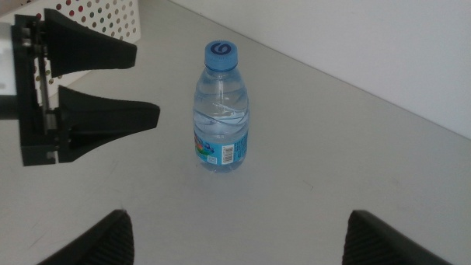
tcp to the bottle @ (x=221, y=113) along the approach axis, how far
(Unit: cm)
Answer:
25.1cm
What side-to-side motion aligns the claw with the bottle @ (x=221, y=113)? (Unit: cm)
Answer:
left: 0.8cm
